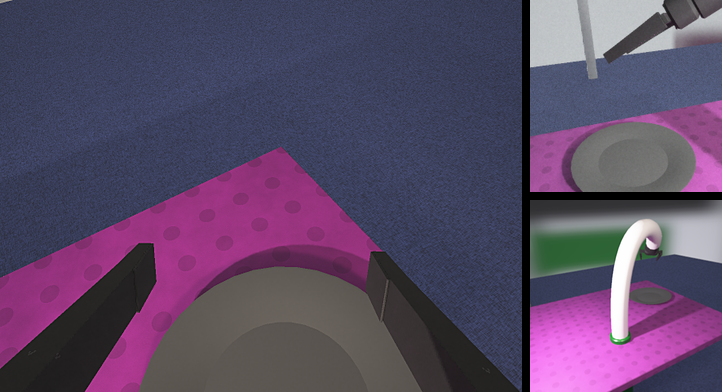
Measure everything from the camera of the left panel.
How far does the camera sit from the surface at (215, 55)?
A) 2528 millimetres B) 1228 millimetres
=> A)
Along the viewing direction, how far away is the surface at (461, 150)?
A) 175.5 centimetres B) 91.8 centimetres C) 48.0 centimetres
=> A)
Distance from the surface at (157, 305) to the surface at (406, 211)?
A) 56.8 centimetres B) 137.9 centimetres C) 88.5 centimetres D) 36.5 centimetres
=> B)
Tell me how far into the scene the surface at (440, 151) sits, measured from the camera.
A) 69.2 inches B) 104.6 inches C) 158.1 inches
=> A)
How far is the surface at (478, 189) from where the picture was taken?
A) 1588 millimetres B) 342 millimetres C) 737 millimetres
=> A)
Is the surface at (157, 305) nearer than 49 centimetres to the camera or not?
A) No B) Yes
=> B)
